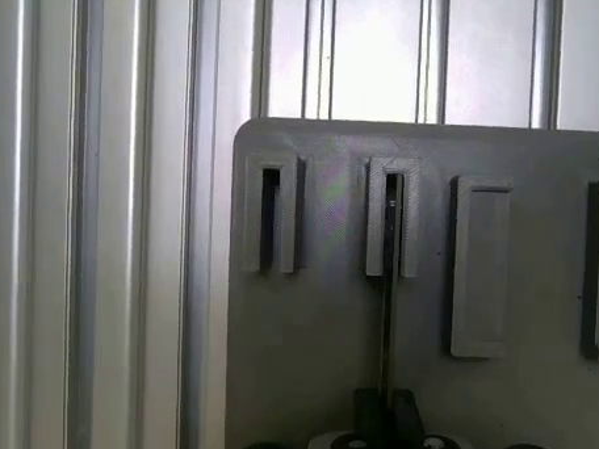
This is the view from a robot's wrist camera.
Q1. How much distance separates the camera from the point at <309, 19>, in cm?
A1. It's 18.3 cm away.

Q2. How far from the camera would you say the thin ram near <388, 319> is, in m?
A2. It's roughly 0.167 m from the lens.

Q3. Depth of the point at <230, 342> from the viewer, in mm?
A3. 175 mm or so.

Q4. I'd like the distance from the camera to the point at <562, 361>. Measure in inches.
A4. The point at <562, 361> sits about 6.5 in away.

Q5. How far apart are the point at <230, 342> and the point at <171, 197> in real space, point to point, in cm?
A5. About 5.4 cm.

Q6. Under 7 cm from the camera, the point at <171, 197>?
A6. no

